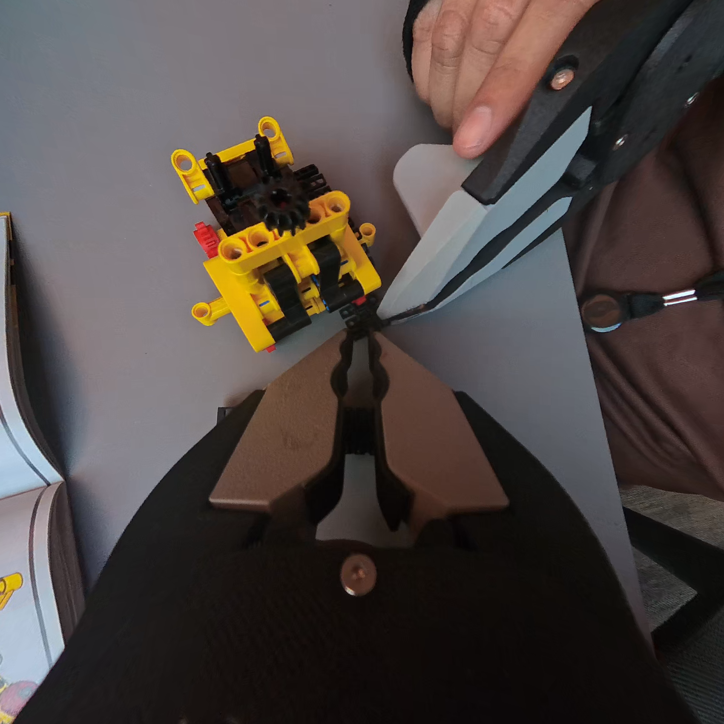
- Figure out whether pixel (577, 333) or pixel (373, 352) is nearer the camera.
- Pixel (373, 352)
- Estimate the distance between the camera and pixel (82, 106).
- 146 millimetres
- Tell me how far into the scene pixel (232, 118) sits, measured from the camera.
- 160 millimetres
- Is pixel (222, 11) less than 130 millimetres out from the lens?
- Nope
- Distance of pixel (72, 135) from the lens?
- 143 millimetres
- 200 millimetres — is pixel (357, 362) closer than that to the camera?
- Yep
- Estimate the true distance between pixel (357, 362) and pixel (373, 352).
- 37 millimetres
